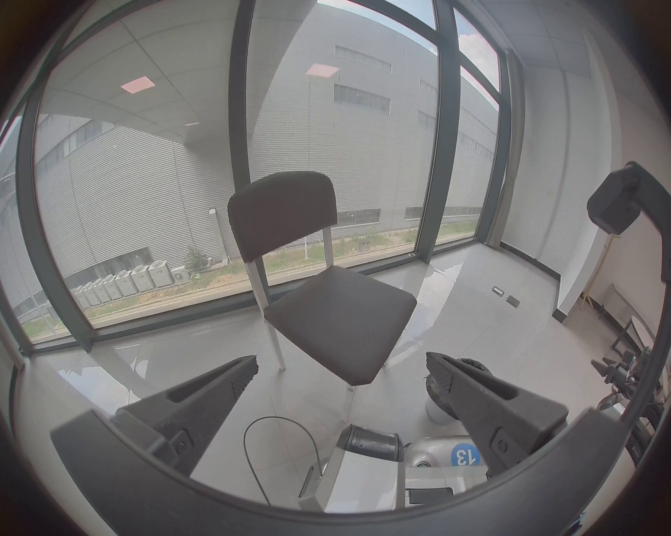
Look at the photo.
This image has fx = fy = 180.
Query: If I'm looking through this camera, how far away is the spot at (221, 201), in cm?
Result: About 79.2 cm.
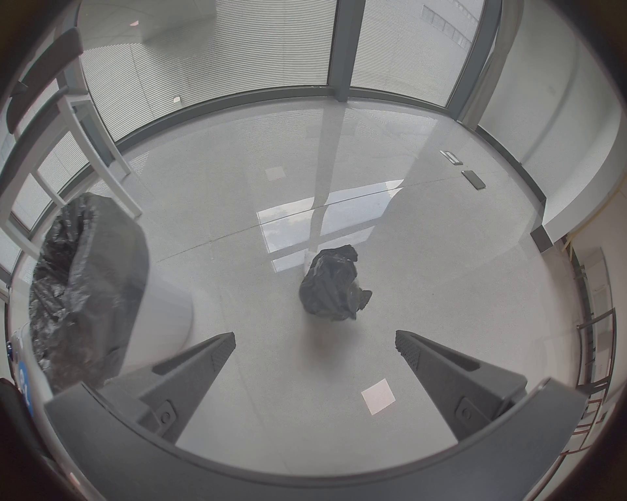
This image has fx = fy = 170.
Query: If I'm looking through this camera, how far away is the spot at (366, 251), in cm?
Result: About 36.1 cm.
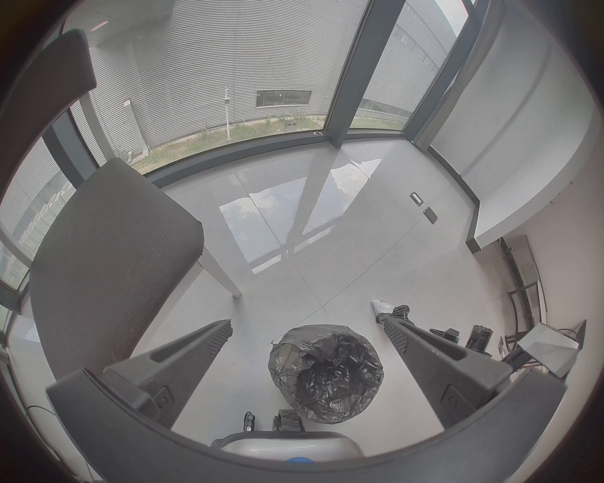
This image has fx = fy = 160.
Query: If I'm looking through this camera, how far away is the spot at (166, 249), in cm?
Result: About 15.7 cm.
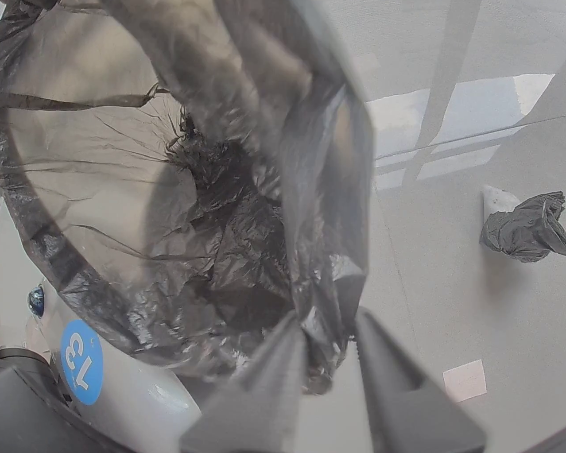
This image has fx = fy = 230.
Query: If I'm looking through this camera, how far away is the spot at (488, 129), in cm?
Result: About 31.3 cm.
